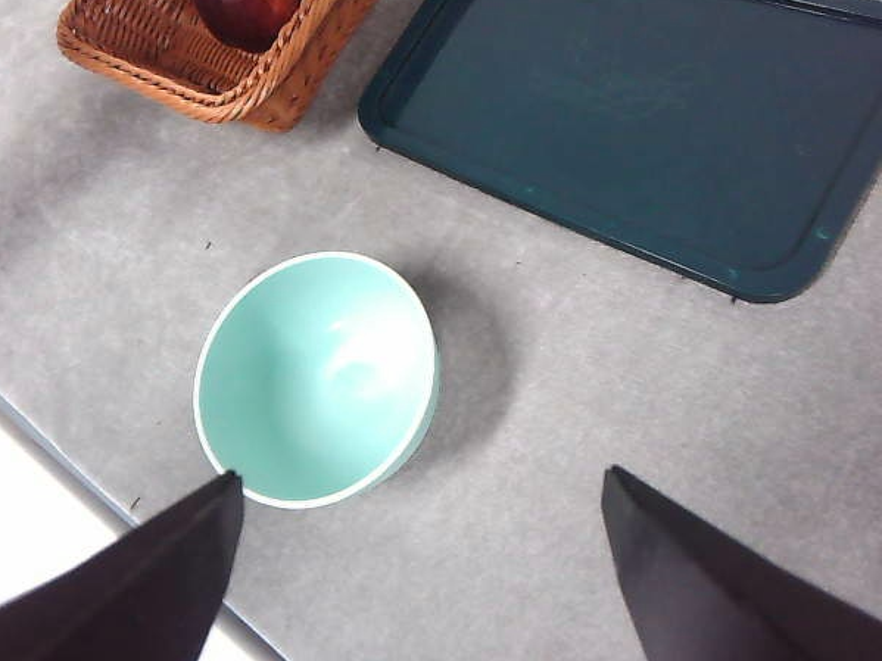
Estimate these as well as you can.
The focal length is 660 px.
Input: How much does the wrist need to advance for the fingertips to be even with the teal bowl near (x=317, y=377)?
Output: 20.5 cm
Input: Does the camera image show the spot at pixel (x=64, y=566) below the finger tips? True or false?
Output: true
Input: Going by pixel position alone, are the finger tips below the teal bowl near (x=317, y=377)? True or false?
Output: true
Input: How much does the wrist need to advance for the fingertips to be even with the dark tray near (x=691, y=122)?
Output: 24.7 cm
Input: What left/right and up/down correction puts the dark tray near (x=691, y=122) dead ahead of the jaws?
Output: right 13.5 cm, then up 4.8 cm
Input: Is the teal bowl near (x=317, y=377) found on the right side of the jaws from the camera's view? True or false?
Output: false
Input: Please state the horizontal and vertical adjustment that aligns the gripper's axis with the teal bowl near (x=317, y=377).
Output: left 5.5 cm, then down 7.4 cm
